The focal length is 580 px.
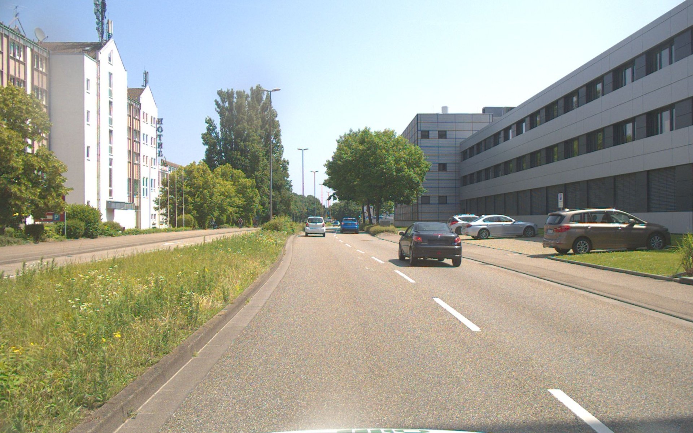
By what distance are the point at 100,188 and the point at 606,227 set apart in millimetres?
51310

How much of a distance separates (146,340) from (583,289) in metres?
10.2

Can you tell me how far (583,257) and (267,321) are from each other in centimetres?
1406

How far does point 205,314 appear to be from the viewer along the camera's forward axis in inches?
308

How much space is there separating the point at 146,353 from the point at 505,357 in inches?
154

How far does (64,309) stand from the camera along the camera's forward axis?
6.66 m

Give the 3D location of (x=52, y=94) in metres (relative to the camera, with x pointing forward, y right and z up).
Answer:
(55.33, -28.42, 10.73)

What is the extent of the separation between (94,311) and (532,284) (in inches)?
409

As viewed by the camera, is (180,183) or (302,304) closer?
(302,304)

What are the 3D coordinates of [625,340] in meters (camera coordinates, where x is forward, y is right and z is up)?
(7.55, 3.54, -1.57)

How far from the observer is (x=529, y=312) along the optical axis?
976 cm

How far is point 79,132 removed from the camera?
5535cm

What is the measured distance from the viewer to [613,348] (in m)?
7.00

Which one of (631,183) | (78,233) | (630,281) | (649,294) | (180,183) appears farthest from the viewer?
(180,183)

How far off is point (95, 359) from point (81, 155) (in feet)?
183

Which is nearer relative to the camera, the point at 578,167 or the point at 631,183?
the point at 631,183

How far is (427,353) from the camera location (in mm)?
6655

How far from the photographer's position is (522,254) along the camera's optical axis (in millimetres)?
23591

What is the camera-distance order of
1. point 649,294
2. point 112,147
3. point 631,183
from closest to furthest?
1. point 649,294
2. point 631,183
3. point 112,147

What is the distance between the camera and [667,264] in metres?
14.9

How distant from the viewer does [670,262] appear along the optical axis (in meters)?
15.3

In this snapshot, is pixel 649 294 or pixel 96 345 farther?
pixel 649 294

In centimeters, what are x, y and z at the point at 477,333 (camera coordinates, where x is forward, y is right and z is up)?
(781, 168, -155)
